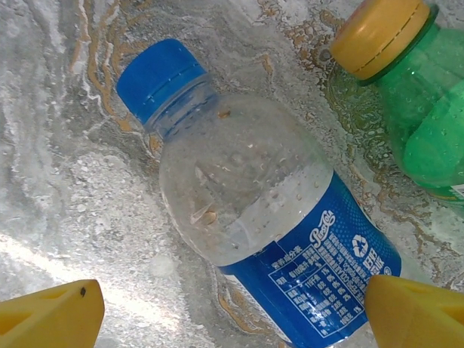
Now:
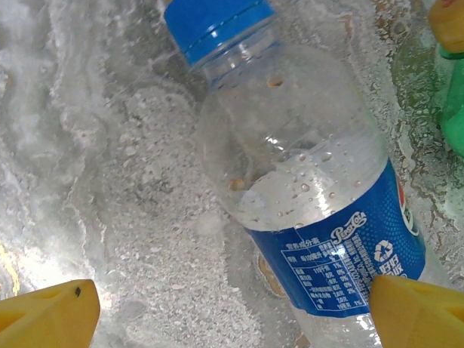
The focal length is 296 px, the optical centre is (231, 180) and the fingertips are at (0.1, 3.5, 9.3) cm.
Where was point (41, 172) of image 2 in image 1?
[14, 233]
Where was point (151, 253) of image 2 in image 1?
[113, 294]
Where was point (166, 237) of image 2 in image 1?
[125, 280]
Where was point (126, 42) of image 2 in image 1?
[63, 120]
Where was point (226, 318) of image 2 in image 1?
out of view
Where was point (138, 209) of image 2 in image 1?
[96, 257]
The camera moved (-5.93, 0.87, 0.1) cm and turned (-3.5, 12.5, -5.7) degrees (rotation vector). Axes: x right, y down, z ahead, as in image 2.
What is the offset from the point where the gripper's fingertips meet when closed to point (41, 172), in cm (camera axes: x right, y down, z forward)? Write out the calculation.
Same point in image 1: (14, 233)
Lens distortion: small
Corrected for the turn = (14, 233) rotated by (3.5, -12.5, 5.7) degrees = (-109, 194)
Shift in x = -109 - 41 = -150 px
Pixels from centre = -109 - 231 = -340 px
Depth = (focal length · move right - pixels from centre · move ahead) / shift = (296 · (-5.93) - (-340) · 0.1) / (-150) = (-1755.28 - (-34)) / (-150) = -1721.28 / (-150) = 11.5 cm
Right of the camera = (x - centre x) · depth / focal length = (41 - 231) · 11.5 / 296 = -7.4 cm
Down from the camera = (y - centre y) · depth / focal length = (172 - 180) · 11.5 / 296 = -0.3 cm
From the fingertips = (right, down, depth) - fingertips = (-7.4, -0.3, 11.5) - (0.1, 3.5, 9.3) = (-7.5, -3.8, 2.2) cm
If I closed now, would that point be between the fingertips? no
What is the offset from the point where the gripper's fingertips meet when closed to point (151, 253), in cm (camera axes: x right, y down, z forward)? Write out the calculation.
Same point in image 1: (113, 294)
Lens distortion: small
Corrected for the turn = (113, 294) rotated by (3.5, -12.5, 5.7) degrees = (22, 270)
Shift in x = 22 - 151 = -129 px
Pixels from centre = 22 - 231 = -209 px
Depth = (focal length · move right - pixels from centre · move ahead) / shift = (296 · (-5.93) - (-209) · 0.1) / (-129) = (-1755.28 - (-20.9)) / (-129) = -1734.38 / (-129) = 13.4 cm
Right of the camera = (x - centre x) · depth / focal length = (151 - 231) · 13.4 / 296 = -3.6 cm
Down from the camera = (y - centre y) · depth / focal length = (253 - 180) · 13.4 / 296 = 3.3 cm
From the fingertips = (right, down, depth) - fingertips = (-3.6, 3.3, 13.4) - (0.1, 3.5, 9.3) = (-3.7, -0.2, 4.1) cm
If I closed now, would that point be between the fingertips? no
